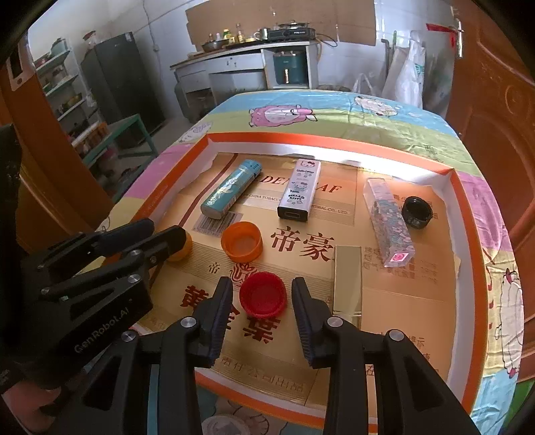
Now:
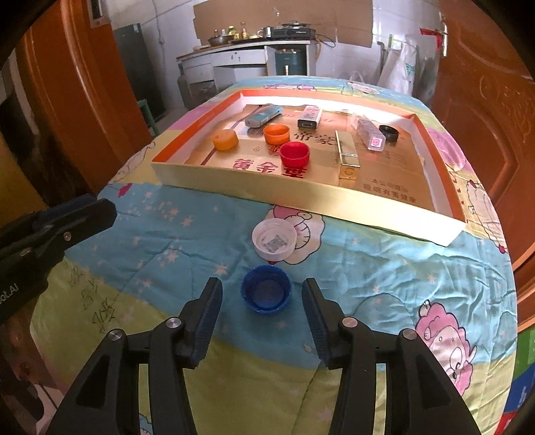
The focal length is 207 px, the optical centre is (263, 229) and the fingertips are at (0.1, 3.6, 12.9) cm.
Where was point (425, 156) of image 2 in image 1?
[462, 251]
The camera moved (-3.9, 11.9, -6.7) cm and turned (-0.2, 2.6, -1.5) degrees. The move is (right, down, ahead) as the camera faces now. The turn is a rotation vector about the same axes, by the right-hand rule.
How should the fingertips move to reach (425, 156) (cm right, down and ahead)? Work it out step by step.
Match in image 1: (462, 251)
Lens distortion: too large to triangulate
Estimated depth ≈ 18.5 cm
Right of the camera ≈ 20.0 cm
Down from the camera ≈ -9.1 cm
Offset = (right, down, depth) - fingertips = (20.0, -9.1, 18.5) - (0.1, 3.6, 12.9) = (19.9, -12.7, 5.6) cm
Between the fingers? no
